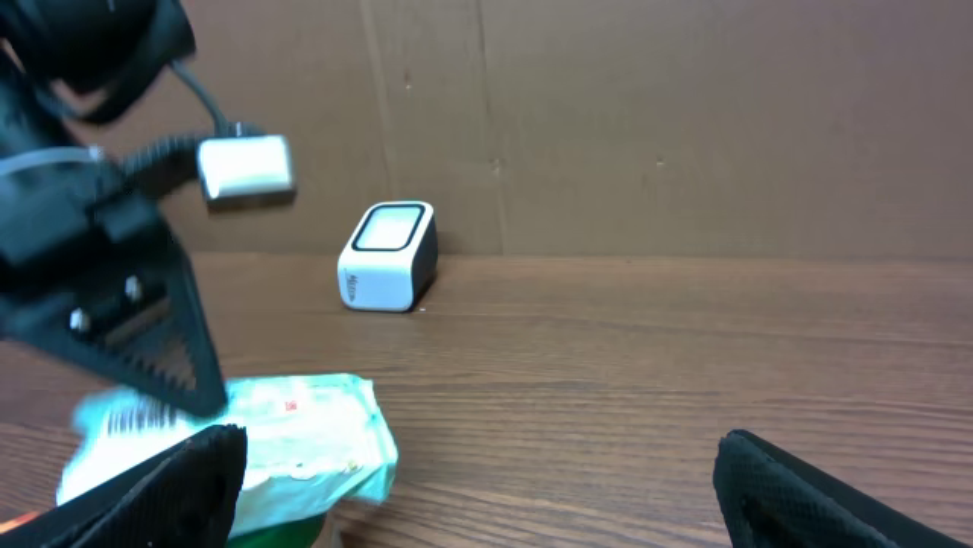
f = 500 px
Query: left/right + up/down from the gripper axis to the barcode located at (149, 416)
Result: Left: 5.6 inches, down: 2.8 inches.
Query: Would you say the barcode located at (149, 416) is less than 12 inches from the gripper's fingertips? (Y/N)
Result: Y.
